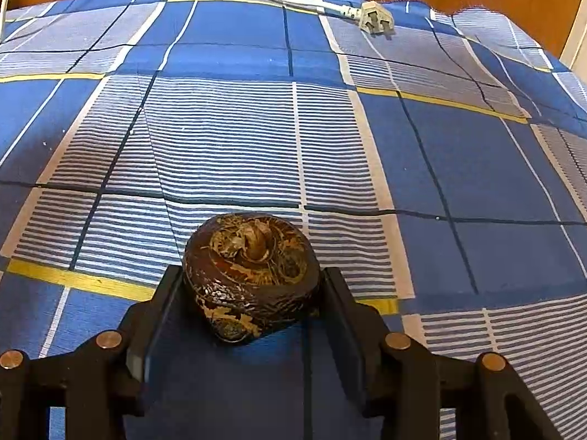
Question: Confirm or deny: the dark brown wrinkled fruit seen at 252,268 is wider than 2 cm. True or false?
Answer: true

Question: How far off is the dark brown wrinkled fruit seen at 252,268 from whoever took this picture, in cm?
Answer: Around 10.2 cm.

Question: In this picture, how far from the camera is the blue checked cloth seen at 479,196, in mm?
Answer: Its depth is about 160 mm.

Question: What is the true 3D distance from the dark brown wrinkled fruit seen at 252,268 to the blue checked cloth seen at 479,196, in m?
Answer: Looks like 0.141 m.

